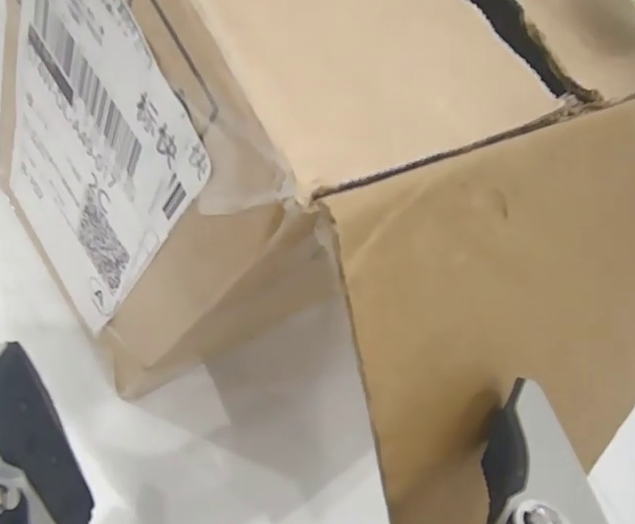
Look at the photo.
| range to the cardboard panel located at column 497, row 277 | 129 millimeters |
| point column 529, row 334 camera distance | 139 millimeters |
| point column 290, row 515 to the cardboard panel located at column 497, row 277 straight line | 163 millimeters |
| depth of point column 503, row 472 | 93 millimeters |
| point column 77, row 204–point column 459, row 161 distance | 118 millimeters |
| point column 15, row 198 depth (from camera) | 205 millimeters |
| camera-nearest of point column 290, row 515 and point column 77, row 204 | point column 77, row 204 |
